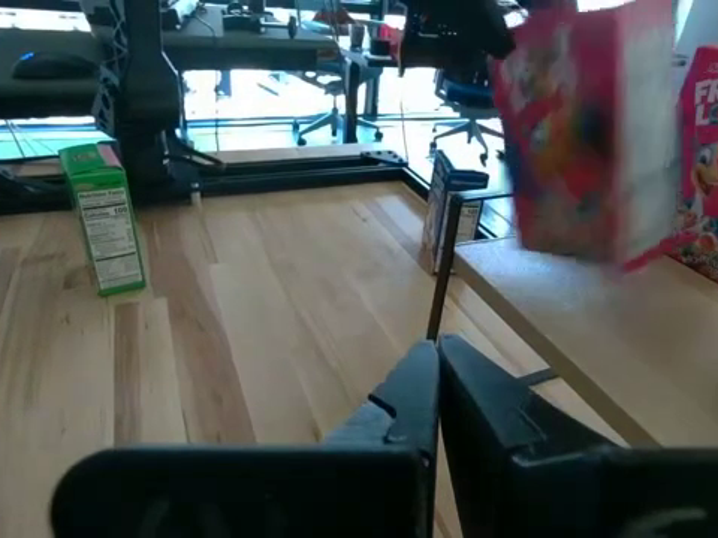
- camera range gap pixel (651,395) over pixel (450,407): 0.107 m.
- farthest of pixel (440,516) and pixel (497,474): Pixel (440,516).
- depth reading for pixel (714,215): 0.265 m.
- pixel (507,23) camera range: 0.246 m.
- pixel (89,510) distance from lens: 0.038 m.
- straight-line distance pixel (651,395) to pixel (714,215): 0.139 m.
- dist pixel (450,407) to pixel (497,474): 0.024 m.
